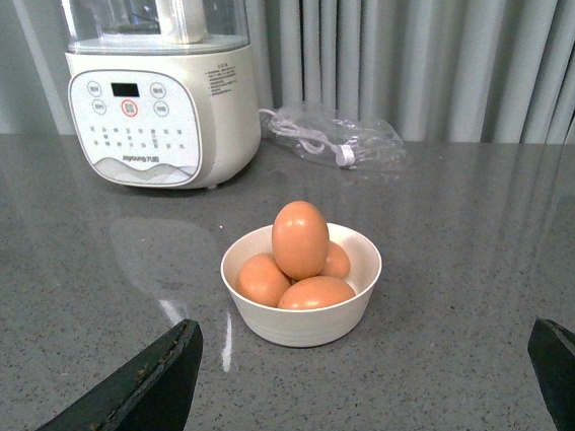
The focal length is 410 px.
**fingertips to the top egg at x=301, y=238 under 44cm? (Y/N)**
Y

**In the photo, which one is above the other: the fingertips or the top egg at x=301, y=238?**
The top egg at x=301, y=238 appears above the fingertips in the photo.

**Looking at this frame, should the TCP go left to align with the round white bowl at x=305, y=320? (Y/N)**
Y

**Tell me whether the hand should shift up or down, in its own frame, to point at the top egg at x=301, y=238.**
Move the gripper down.

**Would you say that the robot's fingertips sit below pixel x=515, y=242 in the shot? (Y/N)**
Y.

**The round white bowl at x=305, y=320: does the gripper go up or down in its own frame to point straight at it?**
Move down.

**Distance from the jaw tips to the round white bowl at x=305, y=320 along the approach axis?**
About 12.5cm, forward only.

